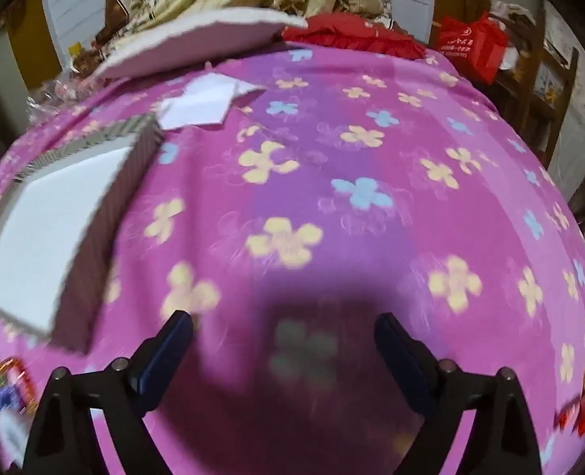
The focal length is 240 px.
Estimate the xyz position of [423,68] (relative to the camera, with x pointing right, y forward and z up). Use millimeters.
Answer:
(233, 300, 297)

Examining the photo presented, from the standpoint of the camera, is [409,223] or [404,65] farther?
[404,65]

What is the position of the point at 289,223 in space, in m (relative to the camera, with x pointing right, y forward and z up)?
(-0.002, 0.157, 0.009)

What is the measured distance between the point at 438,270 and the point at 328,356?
0.091 m

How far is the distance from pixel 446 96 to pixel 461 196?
285 millimetres

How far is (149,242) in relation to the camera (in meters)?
0.149

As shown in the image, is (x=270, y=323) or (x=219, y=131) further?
(x=219, y=131)

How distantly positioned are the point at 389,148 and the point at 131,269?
0.237 meters

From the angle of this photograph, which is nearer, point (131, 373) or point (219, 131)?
point (131, 373)

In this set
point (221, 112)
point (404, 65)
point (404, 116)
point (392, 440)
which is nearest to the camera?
point (392, 440)

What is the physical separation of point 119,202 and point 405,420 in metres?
0.237

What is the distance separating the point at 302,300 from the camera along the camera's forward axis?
0.423 feet

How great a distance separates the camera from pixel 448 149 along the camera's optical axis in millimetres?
214

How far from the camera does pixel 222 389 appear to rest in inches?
3.94

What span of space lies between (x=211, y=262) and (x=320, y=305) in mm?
69

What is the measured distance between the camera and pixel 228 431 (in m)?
0.087

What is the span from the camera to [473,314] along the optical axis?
0.118 metres

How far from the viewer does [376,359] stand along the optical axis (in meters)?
0.109

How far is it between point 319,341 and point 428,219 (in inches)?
4.66

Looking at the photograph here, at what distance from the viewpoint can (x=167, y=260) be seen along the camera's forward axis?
0.452 feet

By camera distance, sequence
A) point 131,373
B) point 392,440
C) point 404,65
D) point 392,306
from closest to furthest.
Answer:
point 131,373
point 392,440
point 392,306
point 404,65

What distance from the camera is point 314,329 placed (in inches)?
4.70

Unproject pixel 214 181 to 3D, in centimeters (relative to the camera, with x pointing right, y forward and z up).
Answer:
(-6.1, 18.0, 4.4)
